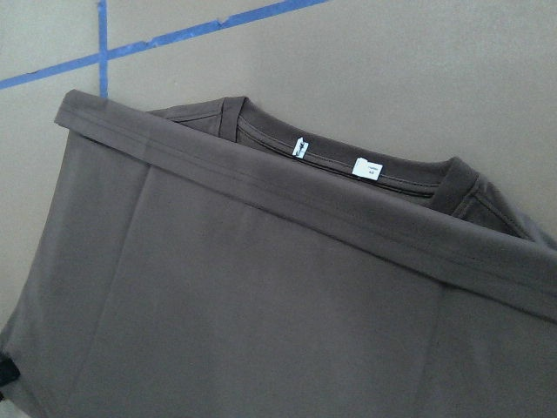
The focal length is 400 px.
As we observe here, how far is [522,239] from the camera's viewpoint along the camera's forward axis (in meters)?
0.249

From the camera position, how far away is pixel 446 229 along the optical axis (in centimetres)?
26.0

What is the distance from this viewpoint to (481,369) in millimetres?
255

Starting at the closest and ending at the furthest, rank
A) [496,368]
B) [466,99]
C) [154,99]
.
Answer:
[496,368] → [466,99] → [154,99]

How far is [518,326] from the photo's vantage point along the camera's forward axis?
25.0 centimetres

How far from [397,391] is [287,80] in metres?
0.240

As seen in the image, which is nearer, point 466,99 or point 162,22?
point 466,99

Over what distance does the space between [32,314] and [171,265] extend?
0.162m

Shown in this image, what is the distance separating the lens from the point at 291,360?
0.291 m

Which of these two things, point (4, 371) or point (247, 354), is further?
point (4, 371)

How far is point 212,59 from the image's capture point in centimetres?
34.4

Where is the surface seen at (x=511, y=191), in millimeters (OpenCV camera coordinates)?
(150, -11, 260)

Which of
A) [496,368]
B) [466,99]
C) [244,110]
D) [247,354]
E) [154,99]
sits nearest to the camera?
[496,368]

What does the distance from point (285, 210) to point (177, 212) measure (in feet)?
0.318

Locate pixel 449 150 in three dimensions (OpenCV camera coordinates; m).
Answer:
(0.116, -0.039, 0.275)

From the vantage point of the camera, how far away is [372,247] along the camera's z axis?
0.926ft

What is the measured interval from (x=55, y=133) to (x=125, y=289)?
0.177 meters

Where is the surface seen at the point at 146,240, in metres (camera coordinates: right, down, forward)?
(-0.115, 0.029, 0.347)

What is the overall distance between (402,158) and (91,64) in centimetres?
30.8

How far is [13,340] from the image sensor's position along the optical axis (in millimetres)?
390

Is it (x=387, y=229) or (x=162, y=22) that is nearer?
(x=387, y=229)

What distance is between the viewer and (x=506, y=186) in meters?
0.261

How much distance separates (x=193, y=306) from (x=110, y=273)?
8.9 cm
